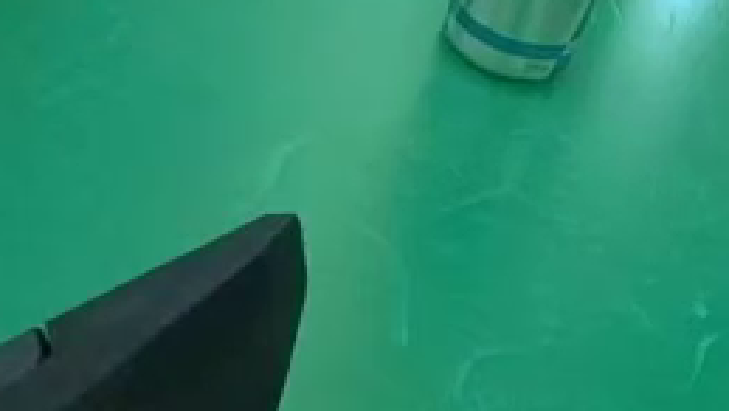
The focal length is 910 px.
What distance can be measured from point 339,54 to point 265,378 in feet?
0.79

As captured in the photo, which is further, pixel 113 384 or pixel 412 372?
pixel 412 372

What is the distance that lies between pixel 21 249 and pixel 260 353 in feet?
0.53

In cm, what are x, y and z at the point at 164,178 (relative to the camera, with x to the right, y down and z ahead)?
(-5.4, -0.8, 27.1)

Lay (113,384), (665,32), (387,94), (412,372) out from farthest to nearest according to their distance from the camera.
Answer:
(665,32), (387,94), (412,372), (113,384)

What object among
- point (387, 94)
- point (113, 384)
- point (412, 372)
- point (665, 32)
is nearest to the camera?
point (113, 384)

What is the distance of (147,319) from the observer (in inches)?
3.28

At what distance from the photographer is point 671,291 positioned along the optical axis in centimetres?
28.3

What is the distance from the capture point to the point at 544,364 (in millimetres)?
252

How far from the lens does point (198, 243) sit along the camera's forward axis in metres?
0.26

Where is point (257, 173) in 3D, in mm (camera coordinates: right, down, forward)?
(-30, -10, 281)

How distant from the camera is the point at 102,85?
294 millimetres

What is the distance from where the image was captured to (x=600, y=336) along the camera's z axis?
26.3 cm

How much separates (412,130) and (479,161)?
0.03 meters

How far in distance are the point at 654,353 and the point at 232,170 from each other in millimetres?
135

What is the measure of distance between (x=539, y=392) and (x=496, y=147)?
9.9 cm

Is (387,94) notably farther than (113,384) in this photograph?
Yes

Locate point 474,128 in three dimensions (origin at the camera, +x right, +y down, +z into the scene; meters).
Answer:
(0.039, -0.027, 0.320)

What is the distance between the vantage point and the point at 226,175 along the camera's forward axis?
0.28 m

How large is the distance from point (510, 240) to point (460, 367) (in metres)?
0.05

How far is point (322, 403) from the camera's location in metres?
0.23

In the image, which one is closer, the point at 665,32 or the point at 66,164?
the point at 66,164

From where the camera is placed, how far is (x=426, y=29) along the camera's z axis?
0.36 m
